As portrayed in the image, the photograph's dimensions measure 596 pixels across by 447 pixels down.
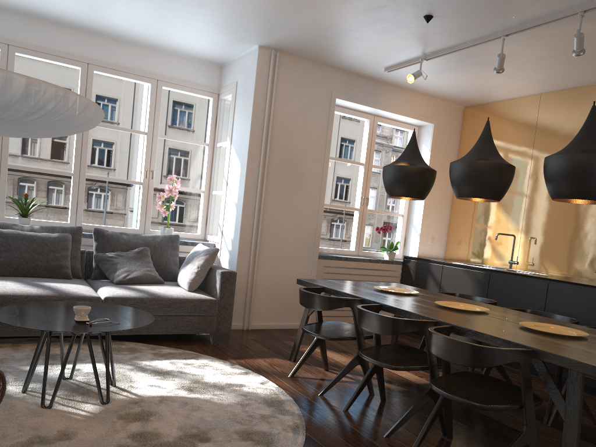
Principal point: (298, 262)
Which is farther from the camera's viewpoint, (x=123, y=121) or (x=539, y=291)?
(x=123, y=121)

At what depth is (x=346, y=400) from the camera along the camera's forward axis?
3.41 m

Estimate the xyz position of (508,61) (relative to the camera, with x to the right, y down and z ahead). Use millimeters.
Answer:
(1914, -1816, 4669)

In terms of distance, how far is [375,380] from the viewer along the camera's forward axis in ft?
12.9

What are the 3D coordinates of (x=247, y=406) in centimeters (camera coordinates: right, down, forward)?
(-30, 86, 307)

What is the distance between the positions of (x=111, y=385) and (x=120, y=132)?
56.5 metres

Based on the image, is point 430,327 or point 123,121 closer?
point 430,327

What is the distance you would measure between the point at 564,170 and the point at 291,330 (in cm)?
332

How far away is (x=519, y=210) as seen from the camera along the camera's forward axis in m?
5.65

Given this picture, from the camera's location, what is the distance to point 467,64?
4.87m

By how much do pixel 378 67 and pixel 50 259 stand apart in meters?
3.61

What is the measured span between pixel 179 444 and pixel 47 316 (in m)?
1.04

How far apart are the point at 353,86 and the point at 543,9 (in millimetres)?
2274

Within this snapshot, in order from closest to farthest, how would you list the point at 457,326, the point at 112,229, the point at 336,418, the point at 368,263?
the point at 457,326, the point at 336,418, the point at 112,229, the point at 368,263

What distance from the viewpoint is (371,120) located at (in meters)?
6.01

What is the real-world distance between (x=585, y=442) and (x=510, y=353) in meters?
1.31

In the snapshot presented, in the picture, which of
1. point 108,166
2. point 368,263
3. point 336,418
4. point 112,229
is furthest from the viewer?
point 108,166

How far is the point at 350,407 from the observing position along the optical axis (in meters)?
3.29

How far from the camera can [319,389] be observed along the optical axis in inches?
141

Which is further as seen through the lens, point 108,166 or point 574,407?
point 108,166

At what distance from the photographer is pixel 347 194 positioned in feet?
176

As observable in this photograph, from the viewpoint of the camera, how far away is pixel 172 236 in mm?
5155

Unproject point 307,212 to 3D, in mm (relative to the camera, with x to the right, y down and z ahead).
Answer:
(96, -531, 5457)
